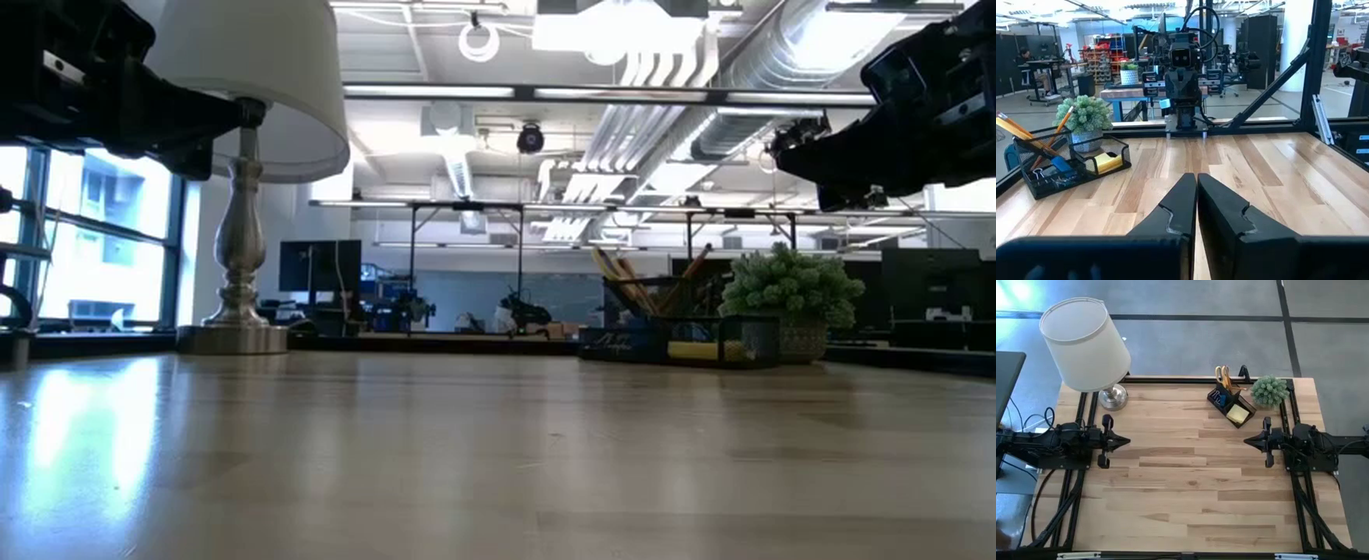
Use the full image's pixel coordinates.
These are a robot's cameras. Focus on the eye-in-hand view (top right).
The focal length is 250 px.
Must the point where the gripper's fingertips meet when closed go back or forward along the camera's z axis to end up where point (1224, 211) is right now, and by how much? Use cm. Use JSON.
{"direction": "back", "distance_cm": 3.9}

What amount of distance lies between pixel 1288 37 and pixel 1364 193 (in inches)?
170.83

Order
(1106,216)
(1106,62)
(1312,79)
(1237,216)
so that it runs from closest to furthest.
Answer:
(1237,216) → (1106,216) → (1312,79) → (1106,62)

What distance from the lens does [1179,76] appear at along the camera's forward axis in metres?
0.640

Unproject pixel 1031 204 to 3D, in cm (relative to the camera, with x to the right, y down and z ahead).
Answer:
(-27.6, 11.7, 44.9)

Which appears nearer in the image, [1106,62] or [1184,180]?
[1184,180]

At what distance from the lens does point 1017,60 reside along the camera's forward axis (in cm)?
444.8

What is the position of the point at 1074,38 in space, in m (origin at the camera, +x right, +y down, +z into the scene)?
(-1.894, -1.784, 4.380)

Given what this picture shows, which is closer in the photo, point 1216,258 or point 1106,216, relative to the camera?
point 1216,258

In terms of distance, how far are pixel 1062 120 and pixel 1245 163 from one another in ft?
1.428

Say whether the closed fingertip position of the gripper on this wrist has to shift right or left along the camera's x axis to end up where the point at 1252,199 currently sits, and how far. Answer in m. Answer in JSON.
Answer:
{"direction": "right", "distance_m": 0.114}

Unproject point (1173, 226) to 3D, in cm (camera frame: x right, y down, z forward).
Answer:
(-0.2, 2.1, 6.1)

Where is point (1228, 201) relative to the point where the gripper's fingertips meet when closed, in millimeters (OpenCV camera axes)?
(6, -1, -32)

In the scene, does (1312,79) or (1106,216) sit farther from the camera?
(1312,79)

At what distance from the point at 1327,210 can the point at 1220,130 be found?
1.365 ft

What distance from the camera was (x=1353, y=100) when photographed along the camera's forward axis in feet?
10.053

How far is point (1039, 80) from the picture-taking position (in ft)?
14.538

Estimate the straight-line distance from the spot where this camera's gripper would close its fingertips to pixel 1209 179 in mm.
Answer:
13

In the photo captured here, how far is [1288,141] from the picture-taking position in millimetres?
704

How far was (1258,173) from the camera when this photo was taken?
1.751ft

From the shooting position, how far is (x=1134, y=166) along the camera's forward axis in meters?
0.586

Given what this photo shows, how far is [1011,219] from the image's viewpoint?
41.1 centimetres

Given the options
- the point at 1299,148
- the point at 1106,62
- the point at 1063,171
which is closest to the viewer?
the point at 1063,171

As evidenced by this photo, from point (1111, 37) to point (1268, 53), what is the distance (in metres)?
2.600

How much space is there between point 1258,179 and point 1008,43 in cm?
526.2

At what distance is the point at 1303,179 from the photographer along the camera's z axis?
501mm

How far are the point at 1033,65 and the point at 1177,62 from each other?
15.086 feet
